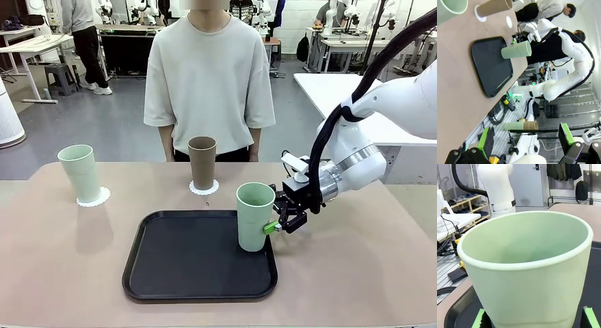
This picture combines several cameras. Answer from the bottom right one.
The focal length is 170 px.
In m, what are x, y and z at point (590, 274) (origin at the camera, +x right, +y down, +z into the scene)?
(0.135, 0.054, 0.301)

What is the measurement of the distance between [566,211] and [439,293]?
57.1 cm

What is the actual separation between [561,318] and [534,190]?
397.9 centimetres

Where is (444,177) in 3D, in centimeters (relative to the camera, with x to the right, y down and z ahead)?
(-146.7, -137.4, 296.0)

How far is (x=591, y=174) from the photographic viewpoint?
3312 mm

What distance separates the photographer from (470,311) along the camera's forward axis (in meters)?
0.258

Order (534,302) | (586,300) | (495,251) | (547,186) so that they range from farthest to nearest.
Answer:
1. (547,186)
2. (586,300)
3. (495,251)
4. (534,302)

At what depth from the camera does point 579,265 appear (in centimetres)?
8.4

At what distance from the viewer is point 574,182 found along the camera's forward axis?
3598mm

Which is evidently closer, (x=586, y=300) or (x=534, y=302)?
(x=534, y=302)

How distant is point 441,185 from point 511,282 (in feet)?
11.412

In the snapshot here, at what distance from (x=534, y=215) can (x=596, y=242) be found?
0.968 ft

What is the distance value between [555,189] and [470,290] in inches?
157.72

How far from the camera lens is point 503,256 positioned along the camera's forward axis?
0.153 metres

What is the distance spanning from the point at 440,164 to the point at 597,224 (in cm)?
327.2

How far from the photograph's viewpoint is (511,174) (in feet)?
12.739

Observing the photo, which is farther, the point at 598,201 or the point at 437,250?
the point at 598,201

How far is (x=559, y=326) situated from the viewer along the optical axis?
0.101 meters

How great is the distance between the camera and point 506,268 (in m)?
0.073

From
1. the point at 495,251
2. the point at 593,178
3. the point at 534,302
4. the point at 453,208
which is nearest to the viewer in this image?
the point at 534,302

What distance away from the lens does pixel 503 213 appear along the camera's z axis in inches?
28.01

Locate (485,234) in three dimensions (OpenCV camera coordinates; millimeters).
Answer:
(-27, -9, 134)

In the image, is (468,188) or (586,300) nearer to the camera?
(586,300)
